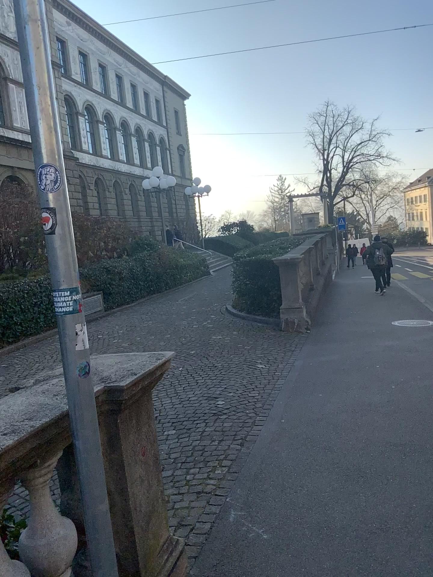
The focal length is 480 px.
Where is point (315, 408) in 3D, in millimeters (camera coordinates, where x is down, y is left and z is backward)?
(1161, -925, -4422)

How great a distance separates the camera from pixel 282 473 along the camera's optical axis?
324 centimetres

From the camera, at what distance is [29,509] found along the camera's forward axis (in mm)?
1677

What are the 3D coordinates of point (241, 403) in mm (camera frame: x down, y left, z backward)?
(1214, -258, -4793)

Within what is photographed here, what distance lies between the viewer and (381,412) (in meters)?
4.21

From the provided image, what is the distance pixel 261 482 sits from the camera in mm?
3139

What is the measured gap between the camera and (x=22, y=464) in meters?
1.48

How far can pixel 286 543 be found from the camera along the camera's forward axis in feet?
8.09

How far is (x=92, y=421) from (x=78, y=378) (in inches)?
5.7

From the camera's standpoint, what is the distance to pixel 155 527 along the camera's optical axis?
2111 mm

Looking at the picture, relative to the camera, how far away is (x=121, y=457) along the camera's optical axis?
1.92m

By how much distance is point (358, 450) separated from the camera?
3.51 m

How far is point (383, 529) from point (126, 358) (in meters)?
1.67

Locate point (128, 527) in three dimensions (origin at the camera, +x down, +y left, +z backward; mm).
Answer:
(1023, 362, -1997)

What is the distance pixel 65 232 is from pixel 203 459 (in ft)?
8.96

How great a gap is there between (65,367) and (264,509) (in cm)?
197
